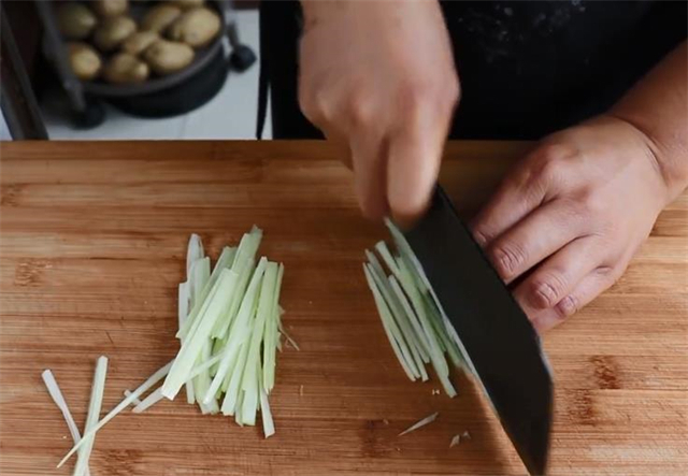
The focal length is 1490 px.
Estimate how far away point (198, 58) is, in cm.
153.7
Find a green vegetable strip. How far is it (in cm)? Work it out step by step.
Pixel: (256, 343)
Edge pixels: (245, 422), (271, 263)
Apparent size = sqrt((271 - 245)^2 + (422 - 263)^2) = 161 px
Actual size: about 9.1 cm
Depth = focal length * actual size / apparent size = 1490 * 9.1 / 161 = 84.2 cm
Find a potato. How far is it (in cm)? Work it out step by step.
Pixel: (196, 27)
Edge pixels: (168, 34), (219, 20)
Apparent size = sqrt((219 - 168)^2 + (34 - 20)^2) = 53 px
Actual size: about 5.5 cm
Depth = focal length * actual size / apparent size = 1490 * 5.5 / 53 = 154.6 cm
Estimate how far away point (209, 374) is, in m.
0.833
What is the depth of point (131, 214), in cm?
90.9
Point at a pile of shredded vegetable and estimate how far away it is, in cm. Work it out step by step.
Pixel: (411, 313)
Edge pixels: (387, 220), (447, 394)
Apparent size = sqrt((447 - 387)^2 + (394 - 220)^2) = 184 px
Actual size: about 10.5 cm
Depth = focal length * actual size / apparent size = 1490 * 10.5 / 184 = 85.0 cm
